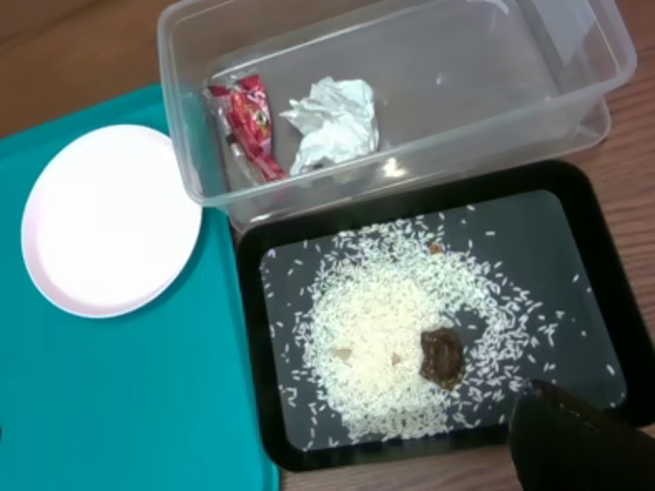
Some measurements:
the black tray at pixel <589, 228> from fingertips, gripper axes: Right: 24.6cm, then down: 10.5cm, then forward: 28.1cm.
